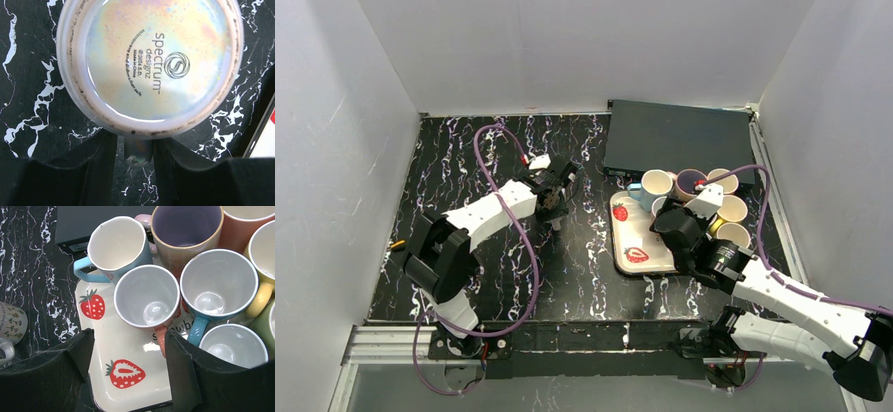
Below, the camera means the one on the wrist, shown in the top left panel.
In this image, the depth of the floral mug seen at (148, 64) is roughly 3.3 inches.
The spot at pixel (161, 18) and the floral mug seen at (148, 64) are 0.8 inches apart.
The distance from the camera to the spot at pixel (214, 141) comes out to 9.4 inches.
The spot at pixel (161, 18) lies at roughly 3.0 inches from the camera.
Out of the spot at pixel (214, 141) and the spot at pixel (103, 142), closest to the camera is the spot at pixel (103, 142).
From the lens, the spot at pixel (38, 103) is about 7.9 inches away.
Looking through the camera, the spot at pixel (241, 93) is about 8.6 inches away.
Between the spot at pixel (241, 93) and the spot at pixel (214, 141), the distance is 2.7 inches.
